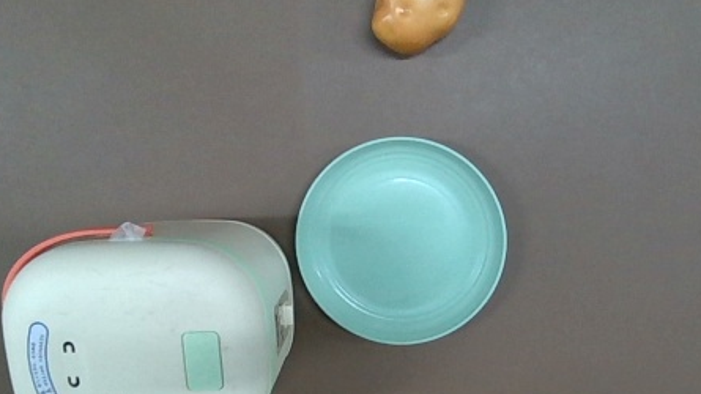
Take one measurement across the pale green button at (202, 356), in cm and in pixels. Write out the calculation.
Actual size ≈ 4.3 cm
Opposite edges: (200, 331), (205, 389)
Size in pixels = √((205 − 200)² + (389 − 331)²) = 58 px
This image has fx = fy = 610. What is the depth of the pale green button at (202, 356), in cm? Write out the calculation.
Distance from the camera = focal length × actual size ÷ size in pixels = 610 × 4.3 ÷ 58 = 45.2 cm
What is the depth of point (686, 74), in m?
0.569
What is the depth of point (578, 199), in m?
0.592
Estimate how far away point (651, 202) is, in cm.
59.4
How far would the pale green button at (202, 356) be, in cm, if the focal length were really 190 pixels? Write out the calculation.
Distance from the camera = focal length × actual size ÷ size in pixels = 190 × 4.3 ÷ 58 = 14.1 cm
